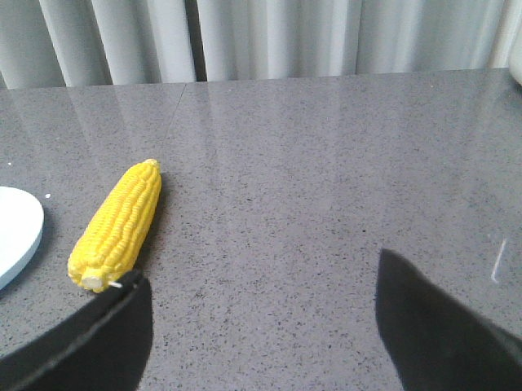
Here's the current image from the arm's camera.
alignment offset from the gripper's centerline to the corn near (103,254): Left by 0.126 m; down by 0.091 m
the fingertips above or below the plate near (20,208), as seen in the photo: Below
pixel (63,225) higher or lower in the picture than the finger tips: Higher
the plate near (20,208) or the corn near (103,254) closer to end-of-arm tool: The corn
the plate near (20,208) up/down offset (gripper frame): Down by 0.098 m
